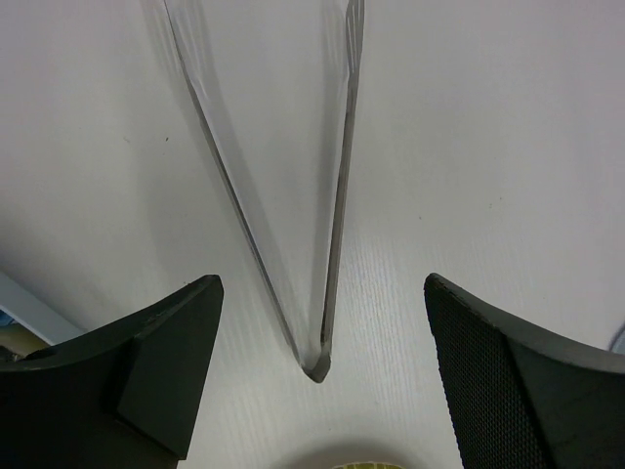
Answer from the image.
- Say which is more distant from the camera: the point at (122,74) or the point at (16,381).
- The point at (122,74)
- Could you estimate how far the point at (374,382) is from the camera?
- Roughly 28.8 cm
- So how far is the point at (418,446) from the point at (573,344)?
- Roughly 25.6 cm
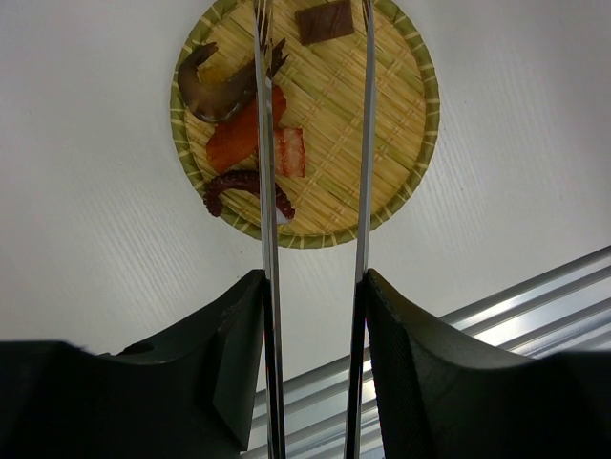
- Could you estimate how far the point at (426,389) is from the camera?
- Roughly 6.4 cm
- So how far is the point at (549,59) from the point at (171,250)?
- Roughly 31.3 cm
